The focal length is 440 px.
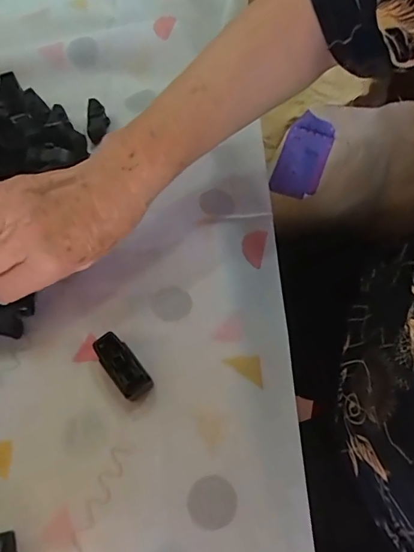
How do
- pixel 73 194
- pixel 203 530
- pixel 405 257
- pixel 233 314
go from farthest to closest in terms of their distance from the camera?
pixel 405 257, pixel 233 314, pixel 73 194, pixel 203 530

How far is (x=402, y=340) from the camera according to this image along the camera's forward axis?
0.309 m

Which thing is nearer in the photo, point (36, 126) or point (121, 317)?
point (121, 317)

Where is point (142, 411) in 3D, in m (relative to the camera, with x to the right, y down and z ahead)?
(-0.047, 0.099, 0.321)

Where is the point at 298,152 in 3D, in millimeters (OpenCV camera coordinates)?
(93, -125, 449)

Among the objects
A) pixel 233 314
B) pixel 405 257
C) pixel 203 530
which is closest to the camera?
pixel 203 530

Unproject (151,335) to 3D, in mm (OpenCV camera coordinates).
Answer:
(-43, 46, 343)

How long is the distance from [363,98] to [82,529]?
0.490 metres

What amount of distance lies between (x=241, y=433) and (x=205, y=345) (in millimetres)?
68

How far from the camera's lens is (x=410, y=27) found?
272 millimetres

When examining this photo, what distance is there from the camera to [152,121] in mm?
309

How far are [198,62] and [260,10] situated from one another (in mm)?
60

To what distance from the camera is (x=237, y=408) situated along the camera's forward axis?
32.2 centimetres

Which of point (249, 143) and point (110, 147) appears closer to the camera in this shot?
point (110, 147)

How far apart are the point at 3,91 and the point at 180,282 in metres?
0.295

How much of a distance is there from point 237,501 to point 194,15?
1.632ft

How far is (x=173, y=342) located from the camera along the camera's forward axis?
13.41 inches

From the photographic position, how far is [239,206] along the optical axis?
40.2 cm

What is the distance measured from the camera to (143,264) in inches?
14.55

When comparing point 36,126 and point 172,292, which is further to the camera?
point 36,126

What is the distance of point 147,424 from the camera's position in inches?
12.48

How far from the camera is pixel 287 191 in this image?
1.561 ft

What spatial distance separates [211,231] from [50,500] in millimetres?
235
